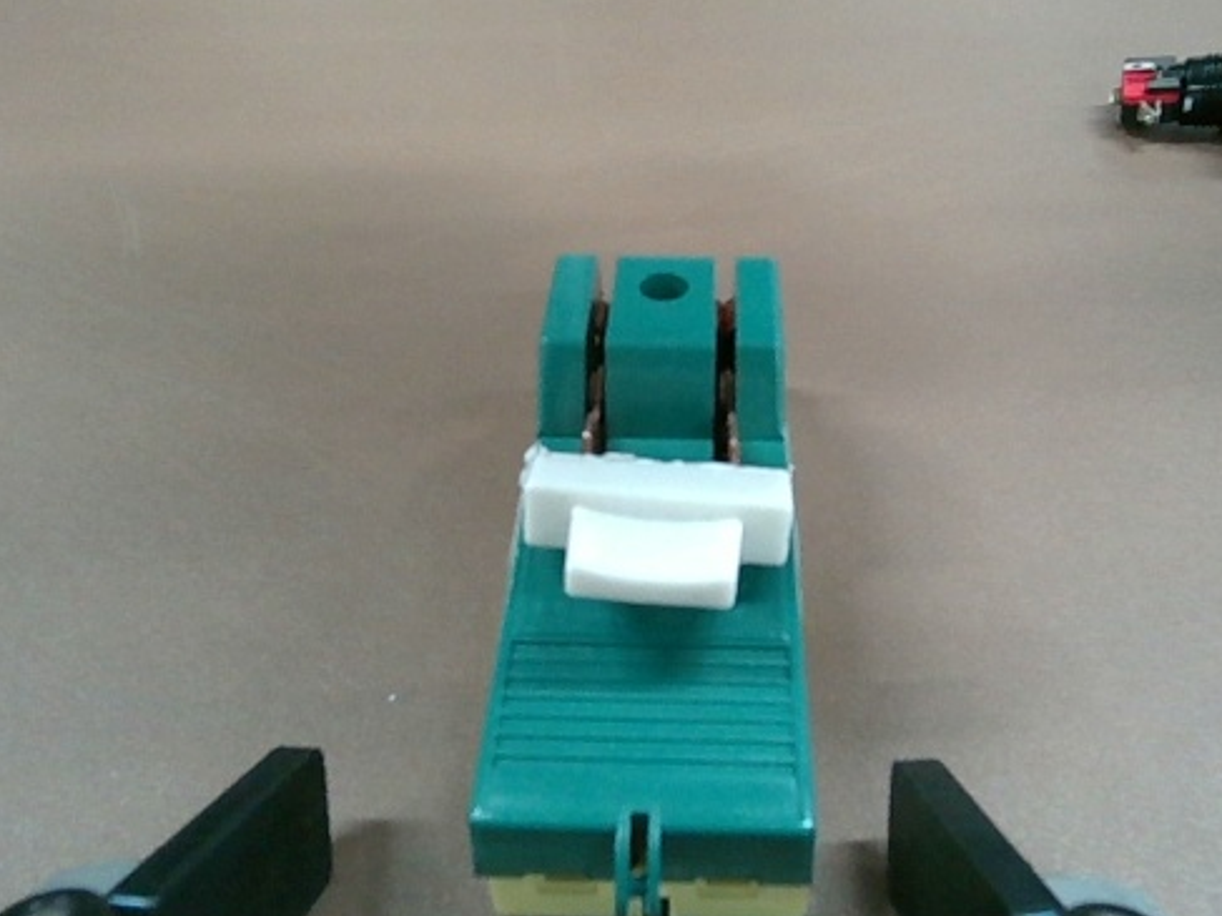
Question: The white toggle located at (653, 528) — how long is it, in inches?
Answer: My estimate is 0.9 inches.

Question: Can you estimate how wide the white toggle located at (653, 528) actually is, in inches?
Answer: roughly 0.5 inches

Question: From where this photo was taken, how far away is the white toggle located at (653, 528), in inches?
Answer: The white toggle located at (653, 528) sits about 5.3 inches away.

